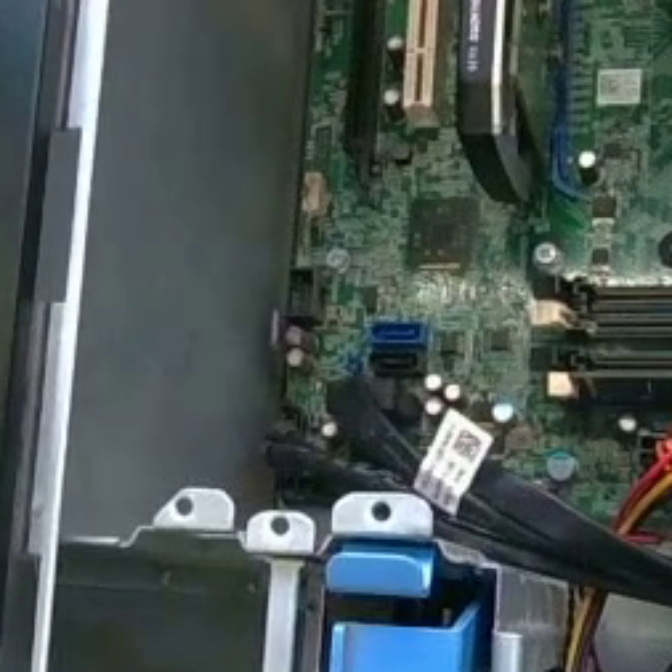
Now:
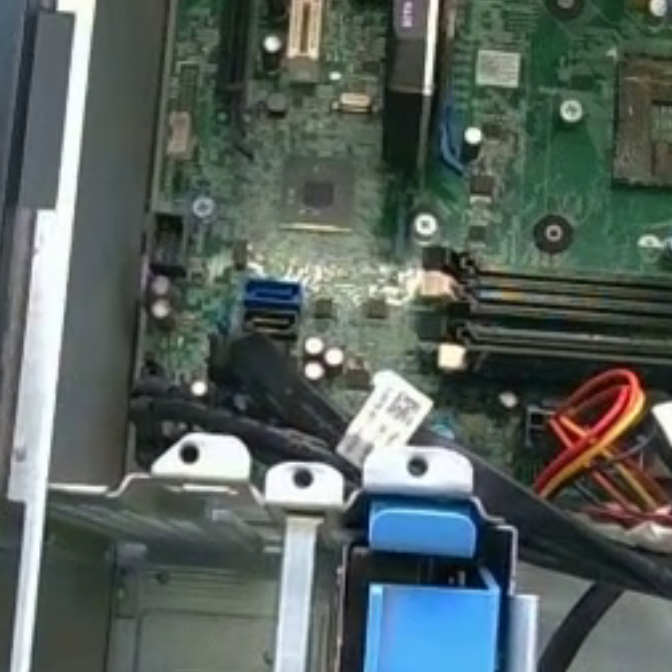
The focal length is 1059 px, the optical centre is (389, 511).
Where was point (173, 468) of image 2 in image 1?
[171, 520]
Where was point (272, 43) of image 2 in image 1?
[391, 97]
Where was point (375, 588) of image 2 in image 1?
[338, 627]
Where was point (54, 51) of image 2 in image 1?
[64, 162]
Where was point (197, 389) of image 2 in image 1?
[328, 430]
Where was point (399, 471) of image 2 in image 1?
[365, 516]
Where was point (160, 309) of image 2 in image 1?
[294, 357]
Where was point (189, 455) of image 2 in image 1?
[184, 507]
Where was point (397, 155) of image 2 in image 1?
[497, 191]
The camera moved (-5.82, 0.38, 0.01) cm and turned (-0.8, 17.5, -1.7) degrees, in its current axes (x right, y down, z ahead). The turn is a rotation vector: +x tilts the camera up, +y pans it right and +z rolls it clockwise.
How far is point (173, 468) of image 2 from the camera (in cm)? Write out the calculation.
In image 1: (171, 520)
Lens distortion: small
Without the rotation = (171, 520) rotated by (0.8, -17.5, 1.7) degrees = (-201, 493)
Parallax in x = -201 - 173 = -374 px
Pixels from centre = -201 - 389 = -590 px
Depth = (focal length * move right - pixels from centre * move ahead) / parallax = (1059 * (-5.82) - (-590) * 0.01) / (-374) = (-6163.38 - (-5.9)) / (-374) = -6157.48 / (-374) = 16.5 cm
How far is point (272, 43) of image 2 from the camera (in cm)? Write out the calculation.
In image 1: (391, 97)
Lens distortion: small
Without the rotation = (391, 97) rotated by (0.8, -17.5, 1.7) degrees = (70, 55)
Parallax in x = 70 - 272 = -202 px
Pixels from centre = 70 - 389 = -319 px
Depth = (focal length * move right - pixels from centre * move ahead) / parallax = (1059 * (-5.82) - (-319) * 0.01) / (-202) = (-6163.38 - (-3.19)) / (-202) = -6160.19 / (-202) = 30.5 cm
